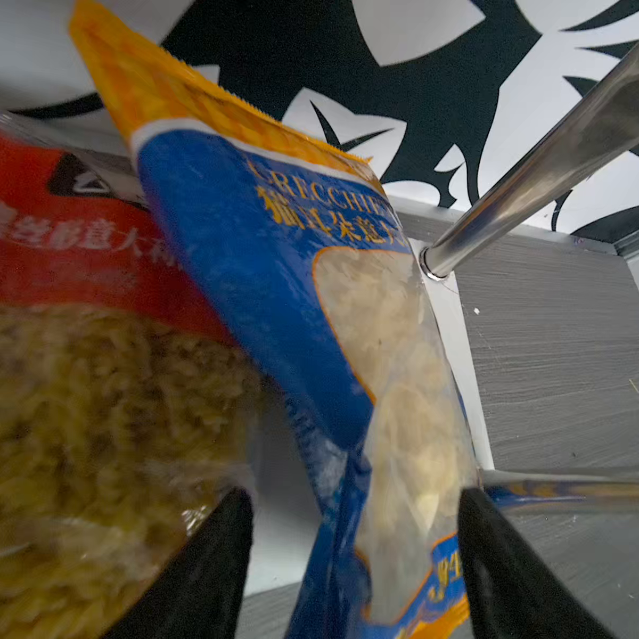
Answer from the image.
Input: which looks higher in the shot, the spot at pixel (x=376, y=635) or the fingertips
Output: In the shot, the fingertips appear higher than the spot at pixel (x=376, y=635).
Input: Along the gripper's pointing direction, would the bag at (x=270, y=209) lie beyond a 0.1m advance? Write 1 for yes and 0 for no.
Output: 0
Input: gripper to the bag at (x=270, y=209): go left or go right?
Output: My answer: left.
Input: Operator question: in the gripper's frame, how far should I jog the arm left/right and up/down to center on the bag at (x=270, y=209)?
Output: It's 0.026m to the left and 0.061m up in the gripper's frame.
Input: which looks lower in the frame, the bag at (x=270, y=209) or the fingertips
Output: The fingertips are lower in the frame.
